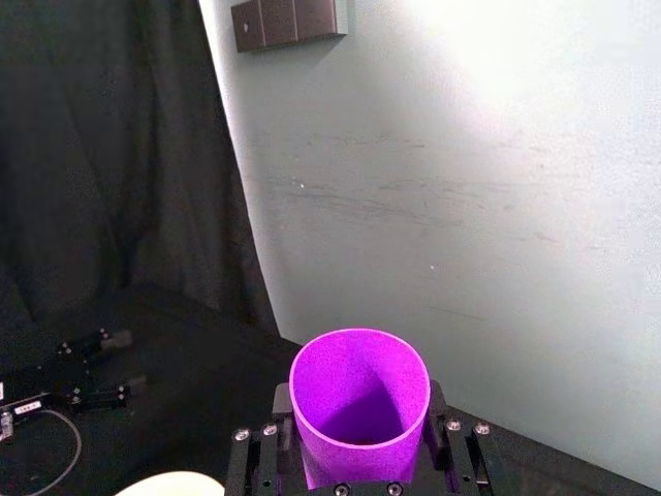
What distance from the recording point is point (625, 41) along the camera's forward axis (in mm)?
512

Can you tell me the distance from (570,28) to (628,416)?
2.021 feet

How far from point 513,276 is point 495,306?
7.3 cm

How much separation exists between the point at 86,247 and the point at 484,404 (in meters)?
0.897

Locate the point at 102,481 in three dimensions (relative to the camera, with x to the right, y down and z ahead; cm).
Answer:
(-25.9, 26.5, 45.9)

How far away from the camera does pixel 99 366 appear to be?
0.654m

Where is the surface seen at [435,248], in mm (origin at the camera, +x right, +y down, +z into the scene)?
(201, -1, 775)

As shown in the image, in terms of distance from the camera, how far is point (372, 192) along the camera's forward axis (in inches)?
32.27

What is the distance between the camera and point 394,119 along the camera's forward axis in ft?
2.421

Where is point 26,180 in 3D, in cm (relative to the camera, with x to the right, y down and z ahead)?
(-56.3, -12.7, 74.7)

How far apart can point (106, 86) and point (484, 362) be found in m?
0.933

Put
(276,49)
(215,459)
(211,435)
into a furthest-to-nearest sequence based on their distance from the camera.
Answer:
(276,49)
(211,435)
(215,459)

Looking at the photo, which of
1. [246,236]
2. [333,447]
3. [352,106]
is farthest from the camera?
[246,236]

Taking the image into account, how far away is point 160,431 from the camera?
51.9 centimetres

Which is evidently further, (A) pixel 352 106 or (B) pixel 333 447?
(A) pixel 352 106

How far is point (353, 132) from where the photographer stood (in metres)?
0.798

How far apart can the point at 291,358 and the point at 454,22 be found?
57.6cm

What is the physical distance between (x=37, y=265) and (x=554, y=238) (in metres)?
0.945

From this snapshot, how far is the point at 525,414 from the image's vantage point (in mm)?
788

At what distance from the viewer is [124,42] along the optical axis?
81.7 centimetres

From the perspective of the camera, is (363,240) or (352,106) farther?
(363,240)

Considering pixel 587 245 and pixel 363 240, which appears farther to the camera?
pixel 363 240

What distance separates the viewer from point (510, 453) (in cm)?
43.9
